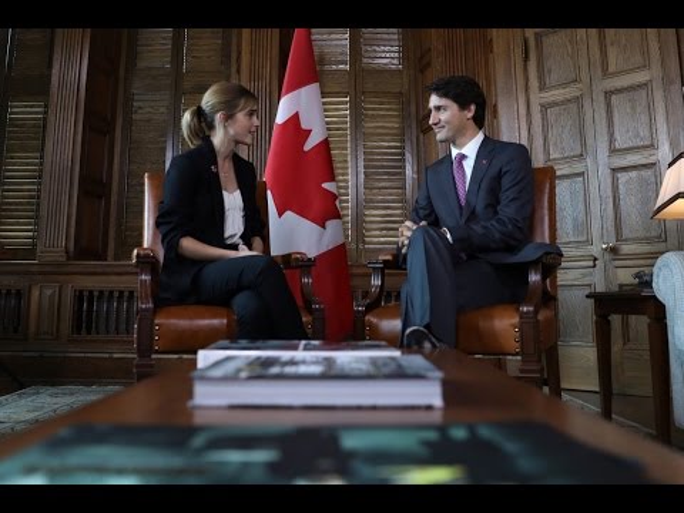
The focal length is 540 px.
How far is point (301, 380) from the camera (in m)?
0.519
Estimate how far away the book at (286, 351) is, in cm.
81.5
